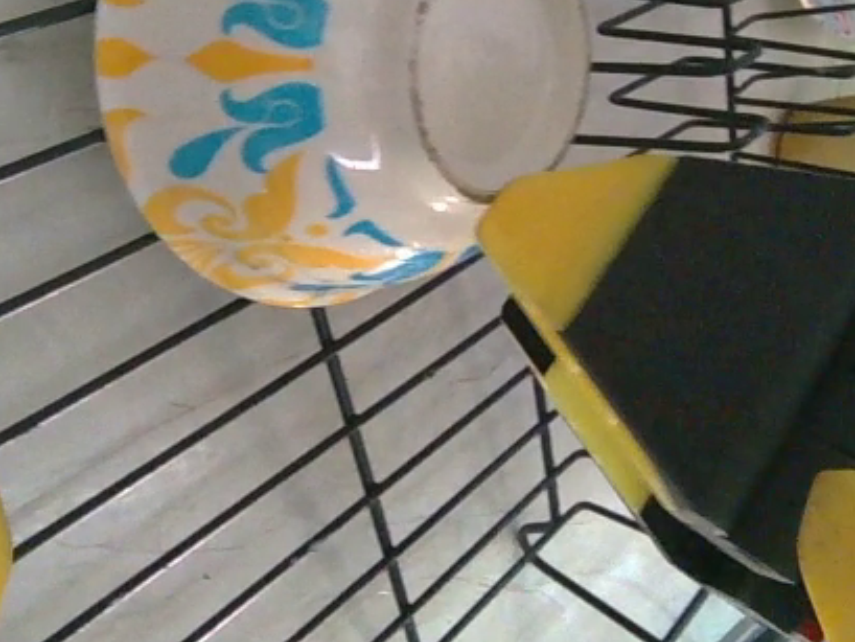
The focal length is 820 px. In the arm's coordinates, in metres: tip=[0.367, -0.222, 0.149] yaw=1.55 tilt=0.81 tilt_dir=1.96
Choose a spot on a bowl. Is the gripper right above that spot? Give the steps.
Bowl: pixel (327, 40)
Where the gripper would land: (7, 299)
Gap right in the picture: about 0.031 m
Gap up in the picture: about 0.055 m
Picture right, in the arm's axes = (cos(yaw), sin(yaw)) = (cos(1.55), sin(1.55)) = (0.021, 1.000)
Picture up, in the arm's axes = (-sin(yaw), cos(yaw)) = (-1.000, 0.021)
Move = gap right * picture right + gap up * picture up = 0.031 * (0.021, 1.000) + 0.055 * (-1.000, 0.021) = (-0.054, 0.032) m
Target = tip + move = (0.367, -0.222) + (-0.054, 0.032) = (0.313, -0.190) m
Distance to move = sqrt((-0.054)^2 + 0.032^2) = 0.063 m
Lined up (within 0.02 m)? 0.063 >= 0.02, so no
